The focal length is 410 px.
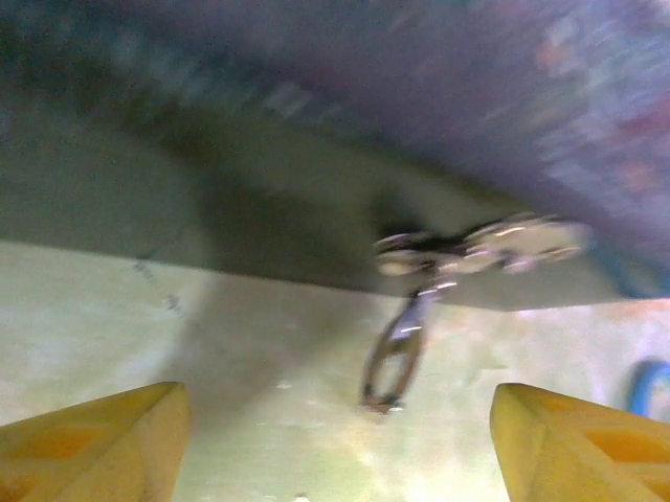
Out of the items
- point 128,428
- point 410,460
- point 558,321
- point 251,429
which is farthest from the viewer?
point 558,321

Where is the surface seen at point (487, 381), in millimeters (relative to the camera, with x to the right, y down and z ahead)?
(64, 55, 172)

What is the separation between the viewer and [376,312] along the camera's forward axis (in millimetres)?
145

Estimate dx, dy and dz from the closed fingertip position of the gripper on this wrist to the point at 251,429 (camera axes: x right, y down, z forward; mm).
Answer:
(-24, 19, 17)

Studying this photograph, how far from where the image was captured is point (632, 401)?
0.242 metres

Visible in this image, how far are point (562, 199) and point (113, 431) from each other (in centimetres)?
8.1

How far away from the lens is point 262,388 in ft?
0.381

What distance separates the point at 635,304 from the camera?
274mm

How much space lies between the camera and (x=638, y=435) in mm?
69

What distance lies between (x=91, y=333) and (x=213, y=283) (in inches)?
1.23

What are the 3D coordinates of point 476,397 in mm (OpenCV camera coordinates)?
(58, 60, 167)

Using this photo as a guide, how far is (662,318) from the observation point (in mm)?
296

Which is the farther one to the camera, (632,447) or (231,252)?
(231,252)

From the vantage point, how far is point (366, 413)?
0.442 ft

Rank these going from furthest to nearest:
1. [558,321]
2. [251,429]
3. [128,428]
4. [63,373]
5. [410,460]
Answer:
[558,321]
[410,460]
[251,429]
[63,373]
[128,428]

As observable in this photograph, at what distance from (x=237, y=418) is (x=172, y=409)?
0.029 meters

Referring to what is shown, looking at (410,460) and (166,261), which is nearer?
(166,261)

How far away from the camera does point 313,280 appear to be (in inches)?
4.78

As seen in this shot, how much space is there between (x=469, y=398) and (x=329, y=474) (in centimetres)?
6.9

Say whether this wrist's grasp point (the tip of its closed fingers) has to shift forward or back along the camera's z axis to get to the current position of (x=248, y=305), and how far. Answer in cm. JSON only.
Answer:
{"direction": "forward", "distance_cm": 2.3}

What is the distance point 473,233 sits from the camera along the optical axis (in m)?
0.064

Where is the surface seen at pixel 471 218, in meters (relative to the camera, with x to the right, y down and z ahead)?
(0.020, -0.005, 0.060)

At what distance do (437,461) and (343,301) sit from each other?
0.069m

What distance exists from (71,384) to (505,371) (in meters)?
0.162

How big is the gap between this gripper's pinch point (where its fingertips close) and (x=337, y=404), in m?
0.039

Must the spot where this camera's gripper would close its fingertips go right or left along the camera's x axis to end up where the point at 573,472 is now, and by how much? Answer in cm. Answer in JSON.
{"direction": "right", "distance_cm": 3.6}

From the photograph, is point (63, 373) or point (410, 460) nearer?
point (63, 373)
